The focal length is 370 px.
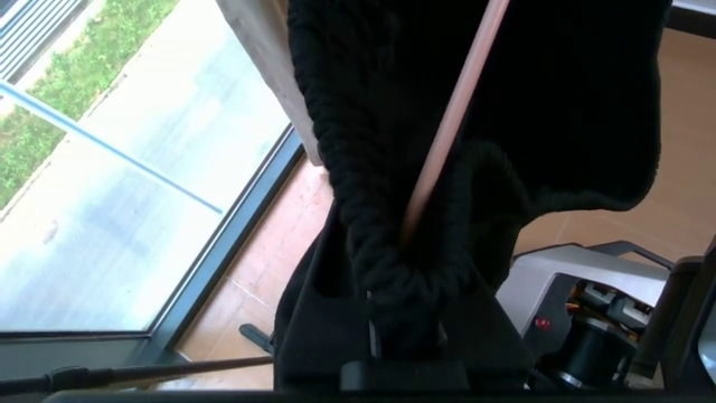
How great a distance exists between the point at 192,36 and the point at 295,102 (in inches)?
19.97

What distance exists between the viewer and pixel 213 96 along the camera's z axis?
1.061m

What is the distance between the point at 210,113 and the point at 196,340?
80.9 cm

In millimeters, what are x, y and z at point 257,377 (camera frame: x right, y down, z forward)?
(-312, 598, 1228)

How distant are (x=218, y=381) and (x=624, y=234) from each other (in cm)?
142.6

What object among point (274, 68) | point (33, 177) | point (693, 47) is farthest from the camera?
point (693, 47)

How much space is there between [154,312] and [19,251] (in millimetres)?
559

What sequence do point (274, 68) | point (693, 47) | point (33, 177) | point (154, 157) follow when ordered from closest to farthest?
point (274, 68) < point (33, 177) < point (154, 157) < point (693, 47)

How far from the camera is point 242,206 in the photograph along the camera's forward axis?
54.61 inches

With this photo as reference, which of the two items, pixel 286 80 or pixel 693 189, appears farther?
pixel 693 189

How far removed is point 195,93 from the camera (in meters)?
1.002

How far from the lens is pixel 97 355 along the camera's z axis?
1.007 metres

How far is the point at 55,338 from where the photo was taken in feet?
3.181

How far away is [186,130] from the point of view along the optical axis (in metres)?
1.052

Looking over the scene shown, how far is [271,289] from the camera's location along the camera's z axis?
1.328 m

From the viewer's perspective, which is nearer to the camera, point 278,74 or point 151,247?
point 278,74

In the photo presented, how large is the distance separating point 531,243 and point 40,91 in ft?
4.456

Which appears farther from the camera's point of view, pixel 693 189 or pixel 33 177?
pixel 693 189

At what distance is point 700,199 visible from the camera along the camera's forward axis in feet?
3.838

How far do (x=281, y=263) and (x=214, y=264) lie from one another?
24.1 cm

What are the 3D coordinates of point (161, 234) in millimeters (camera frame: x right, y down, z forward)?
(-621, 112, 1203)

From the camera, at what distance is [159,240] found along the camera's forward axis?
1.209m

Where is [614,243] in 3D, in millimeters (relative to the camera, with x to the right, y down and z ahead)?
(696, 113, 949)
